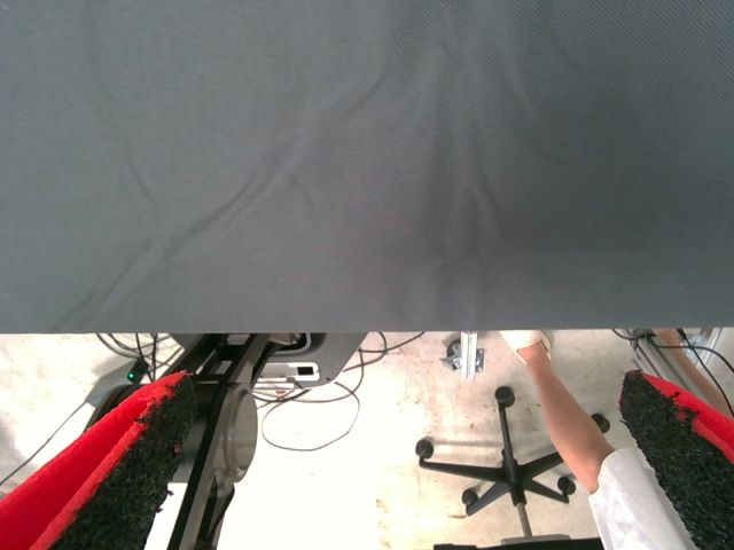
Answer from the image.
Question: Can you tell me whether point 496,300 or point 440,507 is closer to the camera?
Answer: Point 496,300.

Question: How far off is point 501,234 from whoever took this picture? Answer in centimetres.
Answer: 22 centimeters.

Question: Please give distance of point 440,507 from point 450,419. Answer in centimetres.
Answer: 49 centimeters.

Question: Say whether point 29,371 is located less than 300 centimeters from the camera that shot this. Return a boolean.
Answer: True

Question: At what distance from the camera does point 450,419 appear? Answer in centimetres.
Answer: 148 centimeters.

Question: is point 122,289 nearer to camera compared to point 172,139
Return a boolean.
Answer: False

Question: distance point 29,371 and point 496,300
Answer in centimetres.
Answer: 174 centimeters.

